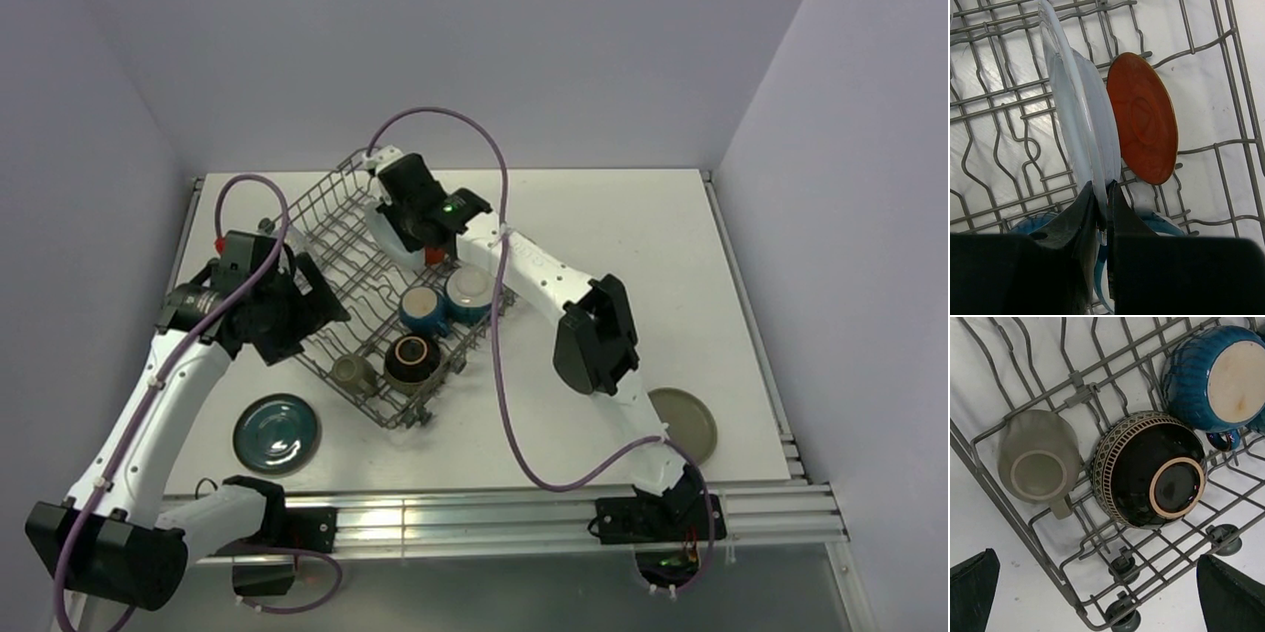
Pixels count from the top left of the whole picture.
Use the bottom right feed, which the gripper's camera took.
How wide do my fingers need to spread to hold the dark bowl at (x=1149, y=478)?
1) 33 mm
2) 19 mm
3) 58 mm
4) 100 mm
4) 100 mm
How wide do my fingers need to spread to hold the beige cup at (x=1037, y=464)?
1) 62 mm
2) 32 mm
1) 62 mm
